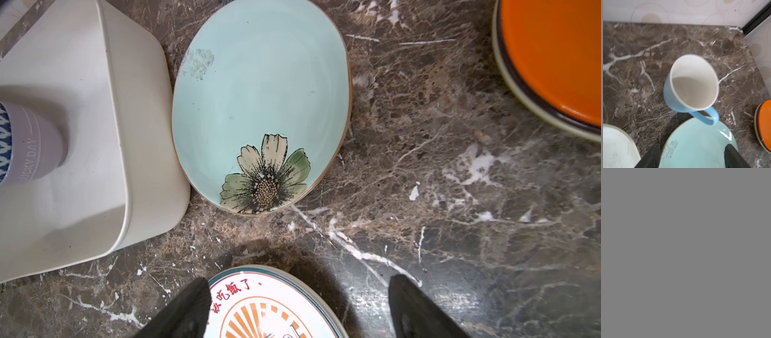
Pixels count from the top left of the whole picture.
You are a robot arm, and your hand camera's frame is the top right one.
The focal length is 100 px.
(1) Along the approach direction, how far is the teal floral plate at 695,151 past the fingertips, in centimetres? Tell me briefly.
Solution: The approach-axis offset between the TCP and the teal floral plate at 695,151 is 8.6 centimetres.
